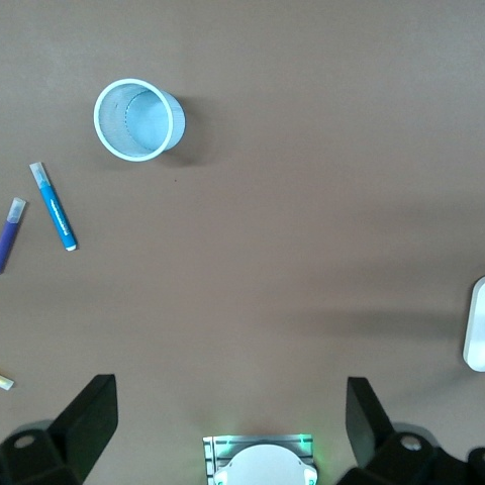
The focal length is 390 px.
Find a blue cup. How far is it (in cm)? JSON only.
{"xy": [139, 118], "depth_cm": 52.9}
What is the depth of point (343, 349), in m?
0.64
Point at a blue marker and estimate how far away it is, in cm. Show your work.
Position in the image: (52, 202)
Endpoints: (34, 163), (73, 250)
Apparent size = sqrt((73 - 34)^2 + (250 - 163)^2) = 95 px
Physical size: about 13.4 cm
Distance from the camera = focal length * physical size / apparent size = 390 * 13.4 / 95 = 55.0 cm
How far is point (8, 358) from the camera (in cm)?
65.0
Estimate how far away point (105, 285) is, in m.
0.61
